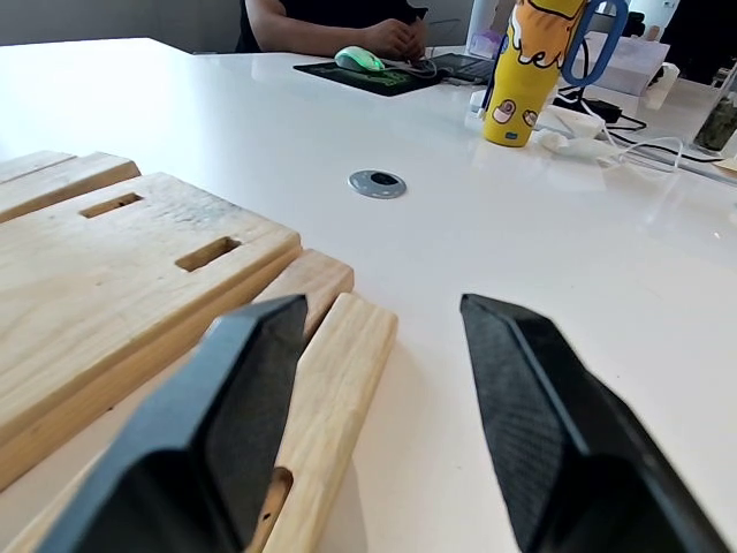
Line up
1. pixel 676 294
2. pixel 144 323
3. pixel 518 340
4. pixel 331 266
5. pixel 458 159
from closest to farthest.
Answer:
pixel 518 340 → pixel 144 323 → pixel 331 266 → pixel 676 294 → pixel 458 159

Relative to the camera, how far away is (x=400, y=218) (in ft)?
1.011

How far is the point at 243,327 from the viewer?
7.2cm

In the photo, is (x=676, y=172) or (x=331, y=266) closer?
(x=331, y=266)

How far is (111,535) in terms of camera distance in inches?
1.76

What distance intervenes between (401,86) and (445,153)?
36.4 cm

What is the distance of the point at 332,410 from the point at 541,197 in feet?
1.133

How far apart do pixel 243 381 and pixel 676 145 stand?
0.825m

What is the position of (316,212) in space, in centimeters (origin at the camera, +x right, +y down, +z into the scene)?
(-4.9, -7.0, 29.9)

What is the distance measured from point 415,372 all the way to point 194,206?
17.6 cm

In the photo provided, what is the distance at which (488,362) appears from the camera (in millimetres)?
82

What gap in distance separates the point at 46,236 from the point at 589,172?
549mm

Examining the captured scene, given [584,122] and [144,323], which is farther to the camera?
[584,122]

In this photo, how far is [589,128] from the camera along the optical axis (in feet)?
1.784

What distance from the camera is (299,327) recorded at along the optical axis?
0.317 ft

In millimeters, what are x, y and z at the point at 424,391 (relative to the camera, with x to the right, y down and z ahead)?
(26, 49, 178)

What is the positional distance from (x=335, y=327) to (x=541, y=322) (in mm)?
114

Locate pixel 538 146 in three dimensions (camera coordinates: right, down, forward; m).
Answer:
(0.246, -0.219, 0.521)

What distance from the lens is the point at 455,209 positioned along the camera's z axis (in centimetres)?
33.5

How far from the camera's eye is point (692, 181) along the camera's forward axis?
482mm

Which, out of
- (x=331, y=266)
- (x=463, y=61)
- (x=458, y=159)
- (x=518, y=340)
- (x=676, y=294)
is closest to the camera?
(x=518, y=340)

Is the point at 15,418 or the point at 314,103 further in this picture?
the point at 314,103

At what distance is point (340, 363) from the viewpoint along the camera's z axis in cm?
15.8
